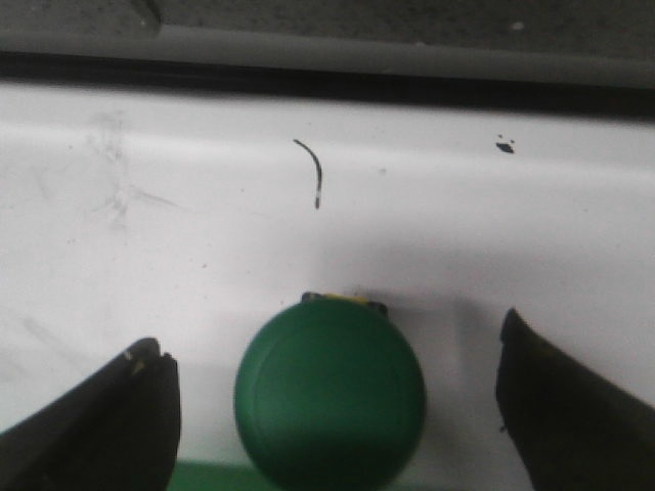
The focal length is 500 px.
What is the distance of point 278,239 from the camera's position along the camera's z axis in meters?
0.188

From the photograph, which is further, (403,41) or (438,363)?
(438,363)

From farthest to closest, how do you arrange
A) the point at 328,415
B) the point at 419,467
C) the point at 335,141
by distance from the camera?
1. the point at 335,141
2. the point at 419,467
3. the point at 328,415

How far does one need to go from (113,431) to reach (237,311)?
96 mm

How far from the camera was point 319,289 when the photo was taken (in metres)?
0.185

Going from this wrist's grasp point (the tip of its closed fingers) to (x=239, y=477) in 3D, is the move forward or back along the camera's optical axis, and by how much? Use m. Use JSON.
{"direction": "forward", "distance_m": 0.051}

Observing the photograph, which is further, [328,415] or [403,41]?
[403,41]

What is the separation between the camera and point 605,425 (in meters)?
0.075

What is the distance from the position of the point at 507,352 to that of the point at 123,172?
15.2cm

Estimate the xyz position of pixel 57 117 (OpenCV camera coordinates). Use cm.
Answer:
(-10.4, -4.5, 19.8)

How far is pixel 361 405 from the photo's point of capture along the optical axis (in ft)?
0.331

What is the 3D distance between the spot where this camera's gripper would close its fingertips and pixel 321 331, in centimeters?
1.5

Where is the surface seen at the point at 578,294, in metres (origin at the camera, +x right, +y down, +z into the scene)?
(0.092, 0.022, 0.183)

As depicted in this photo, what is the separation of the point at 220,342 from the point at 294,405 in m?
0.083

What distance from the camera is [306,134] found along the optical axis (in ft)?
0.645

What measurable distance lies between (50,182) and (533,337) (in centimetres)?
17.6

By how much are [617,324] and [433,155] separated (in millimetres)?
89

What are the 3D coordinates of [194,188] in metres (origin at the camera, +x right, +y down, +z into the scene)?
(-0.049, -0.017, 0.192)

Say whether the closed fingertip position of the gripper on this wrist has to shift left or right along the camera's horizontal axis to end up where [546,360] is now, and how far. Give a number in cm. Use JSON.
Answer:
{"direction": "right", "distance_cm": 3.8}

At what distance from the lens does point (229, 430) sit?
6.79 inches

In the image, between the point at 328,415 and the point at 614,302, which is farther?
the point at 614,302

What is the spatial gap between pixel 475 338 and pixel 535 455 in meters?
0.084

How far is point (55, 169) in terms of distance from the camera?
194 mm

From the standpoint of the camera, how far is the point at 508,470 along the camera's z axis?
0.173 meters

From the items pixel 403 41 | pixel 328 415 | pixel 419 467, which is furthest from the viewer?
pixel 419 467

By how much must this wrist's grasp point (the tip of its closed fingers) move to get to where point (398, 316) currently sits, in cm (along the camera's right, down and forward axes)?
(2.4, -0.2, 6.6)

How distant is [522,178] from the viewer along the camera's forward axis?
19.2cm
